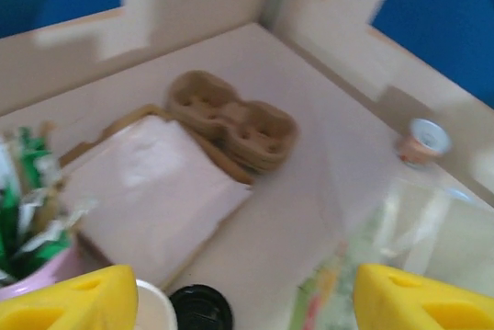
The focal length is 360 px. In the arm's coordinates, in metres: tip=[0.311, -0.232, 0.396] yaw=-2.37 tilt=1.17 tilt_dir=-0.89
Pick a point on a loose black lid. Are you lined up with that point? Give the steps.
Loose black lid: at (200, 324)
Spot straight below the gripper: below the picture
Gap right in the picture ≈ 0.028 m
Gap up in the picture ≈ 0.088 m
Picture right, in the arm's axes = (cos(yaw), sin(yaw)) = (cos(-2.37), sin(-2.37)) = (-0.717, -0.697)
Picture up, in the arm's axes = (-sin(yaw), cos(yaw)) = (0.697, -0.717)
Move = gap right · picture right + gap up · picture up = 0.028 · (-0.717, -0.697) + 0.088 · (0.697, -0.717) = (0.041, -0.083) m
Goal = tip + move = (0.311, -0.232) + (0.041, -0.083) = (0.352, -0.315) m
Distance to move = √(0.041² + (-0.083)²) = 0.093 m
Lined up (within 0.02 m)? 0.093 ≥ 0.02, so no
